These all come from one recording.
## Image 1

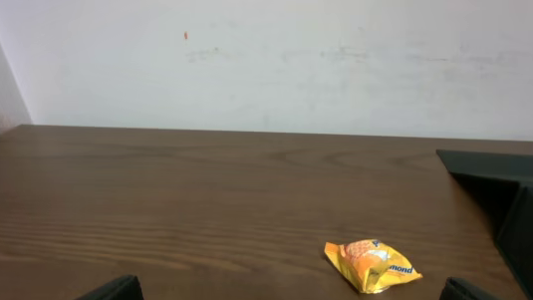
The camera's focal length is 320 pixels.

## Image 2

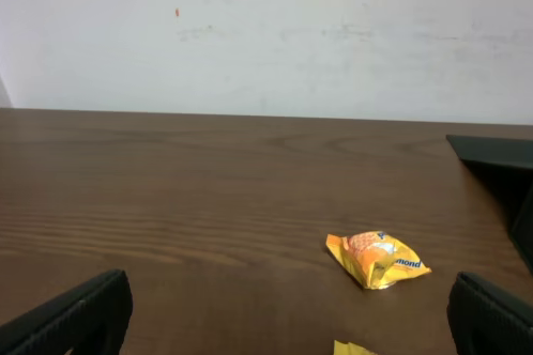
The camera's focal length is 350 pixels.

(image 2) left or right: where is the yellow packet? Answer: right
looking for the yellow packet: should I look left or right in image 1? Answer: right
